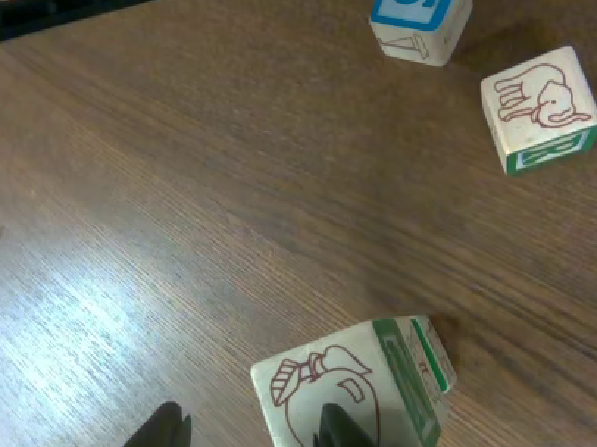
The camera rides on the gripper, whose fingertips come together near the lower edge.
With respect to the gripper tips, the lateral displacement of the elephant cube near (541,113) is 10 cm right.
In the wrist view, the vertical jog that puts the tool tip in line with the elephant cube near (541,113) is 5 cm up.
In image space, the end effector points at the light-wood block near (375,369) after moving up.
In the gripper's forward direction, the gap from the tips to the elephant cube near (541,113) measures 10 cm.
